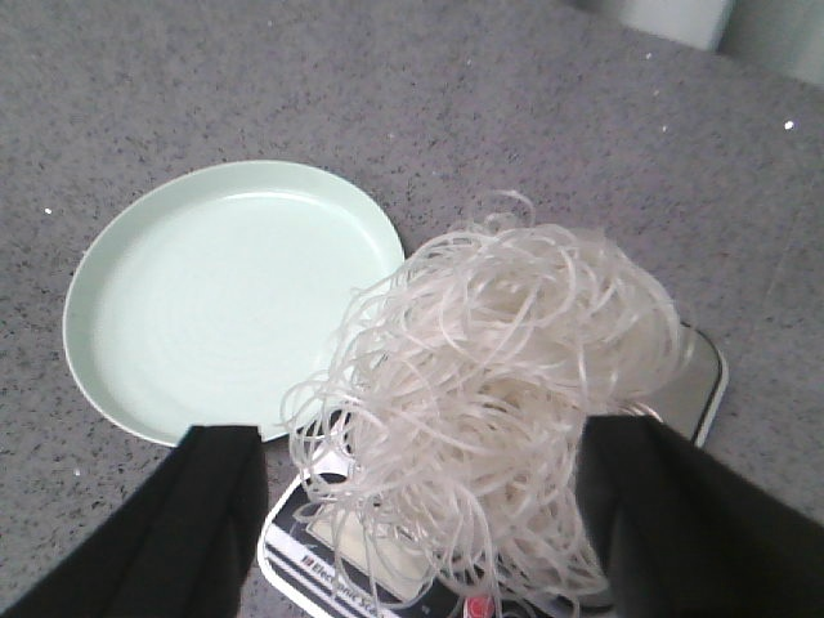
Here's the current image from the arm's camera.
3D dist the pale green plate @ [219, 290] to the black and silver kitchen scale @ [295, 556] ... 15.8cm
